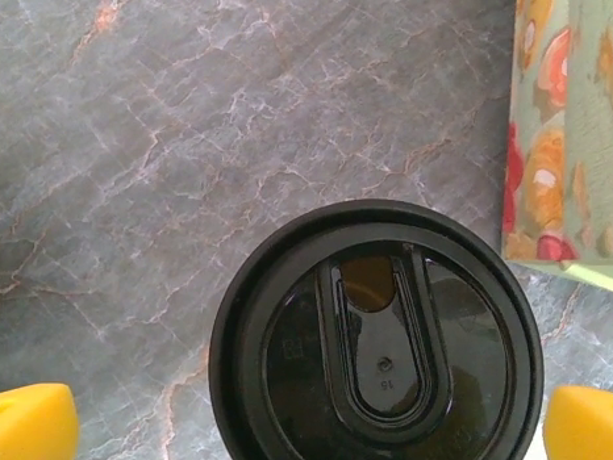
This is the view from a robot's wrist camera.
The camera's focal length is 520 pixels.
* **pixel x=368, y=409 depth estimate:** 12.7 centimeters
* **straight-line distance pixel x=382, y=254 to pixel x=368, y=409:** 3.8 centimeters
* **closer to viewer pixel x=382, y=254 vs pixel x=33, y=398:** Pixel x=33, y=398
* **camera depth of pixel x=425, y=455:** 12.5 centimeters
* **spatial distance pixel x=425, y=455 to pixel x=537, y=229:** 11.7 centimeters
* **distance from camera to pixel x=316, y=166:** 26.2 centimeters
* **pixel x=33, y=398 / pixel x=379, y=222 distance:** 8.7 centimeters
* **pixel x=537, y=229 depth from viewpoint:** 20.7 centimeters
